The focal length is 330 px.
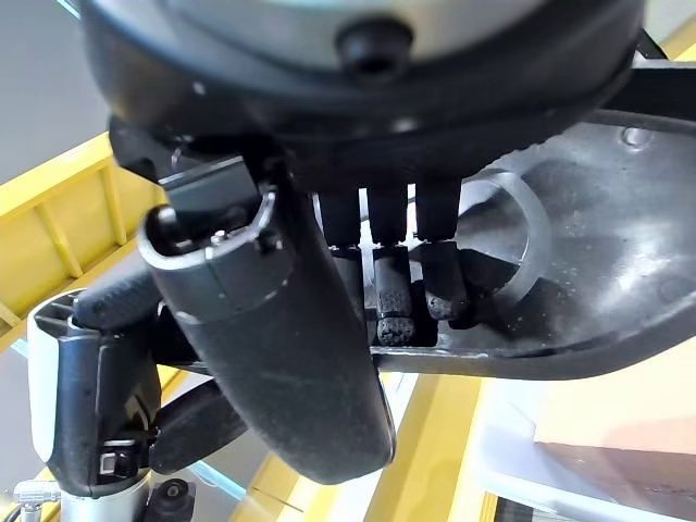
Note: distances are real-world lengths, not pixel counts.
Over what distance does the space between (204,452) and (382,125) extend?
0.221 metres

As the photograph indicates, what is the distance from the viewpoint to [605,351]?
9.0cm

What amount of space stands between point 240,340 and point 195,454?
17.6cm

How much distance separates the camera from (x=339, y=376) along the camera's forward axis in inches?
3.19

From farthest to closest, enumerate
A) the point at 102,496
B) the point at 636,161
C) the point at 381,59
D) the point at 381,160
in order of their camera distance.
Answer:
the point at 102,496 → the point at 636,161 → the point at 381,160 → the point at 381,59

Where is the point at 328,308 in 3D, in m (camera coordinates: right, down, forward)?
(-0.004, 0.009, 0.075)

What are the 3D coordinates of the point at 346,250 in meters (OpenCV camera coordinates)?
(0.001, -0.007, 0.131)

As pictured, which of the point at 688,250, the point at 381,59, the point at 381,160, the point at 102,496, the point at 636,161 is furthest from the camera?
the point at 102,496

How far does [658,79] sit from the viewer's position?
0.421 feet

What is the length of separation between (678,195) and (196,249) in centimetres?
15.9

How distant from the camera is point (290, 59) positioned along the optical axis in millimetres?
45

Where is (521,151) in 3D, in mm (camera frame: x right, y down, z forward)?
(83, -55, 153)

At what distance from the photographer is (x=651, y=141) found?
0.422ft

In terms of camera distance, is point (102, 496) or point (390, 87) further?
point (102, 496)

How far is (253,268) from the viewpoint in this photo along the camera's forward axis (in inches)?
2.48

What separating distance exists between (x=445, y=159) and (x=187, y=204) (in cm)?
5.3

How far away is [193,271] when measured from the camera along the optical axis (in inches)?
2.41

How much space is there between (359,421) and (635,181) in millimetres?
137

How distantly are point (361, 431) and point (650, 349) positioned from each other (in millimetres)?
83

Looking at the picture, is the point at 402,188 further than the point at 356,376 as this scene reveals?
Yes

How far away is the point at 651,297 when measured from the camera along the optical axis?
9.8 cm

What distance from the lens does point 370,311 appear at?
120mm

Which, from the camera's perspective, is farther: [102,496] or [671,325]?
[102,496]
